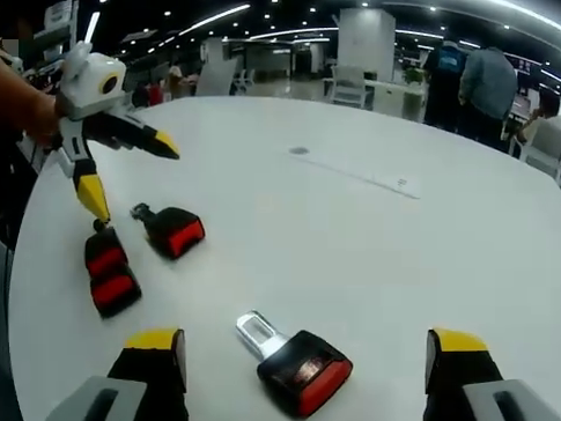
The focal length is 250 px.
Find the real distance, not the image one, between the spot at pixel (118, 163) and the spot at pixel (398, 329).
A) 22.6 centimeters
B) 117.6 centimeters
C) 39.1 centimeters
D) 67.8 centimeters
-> D
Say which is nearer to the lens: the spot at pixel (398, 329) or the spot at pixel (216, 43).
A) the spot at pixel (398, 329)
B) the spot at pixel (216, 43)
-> A
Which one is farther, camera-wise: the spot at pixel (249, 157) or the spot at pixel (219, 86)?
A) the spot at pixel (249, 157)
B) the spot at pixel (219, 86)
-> B
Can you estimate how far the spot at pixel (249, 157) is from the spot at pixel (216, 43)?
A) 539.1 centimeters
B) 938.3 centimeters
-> A
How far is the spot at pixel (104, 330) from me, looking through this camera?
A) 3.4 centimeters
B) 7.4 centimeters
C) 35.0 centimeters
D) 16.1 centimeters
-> D
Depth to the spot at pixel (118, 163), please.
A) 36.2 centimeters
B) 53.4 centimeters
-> B
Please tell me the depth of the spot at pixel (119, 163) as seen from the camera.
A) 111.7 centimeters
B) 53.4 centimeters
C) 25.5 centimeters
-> B
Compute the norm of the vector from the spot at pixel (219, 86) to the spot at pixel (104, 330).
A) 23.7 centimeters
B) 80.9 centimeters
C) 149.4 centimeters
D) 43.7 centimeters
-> C
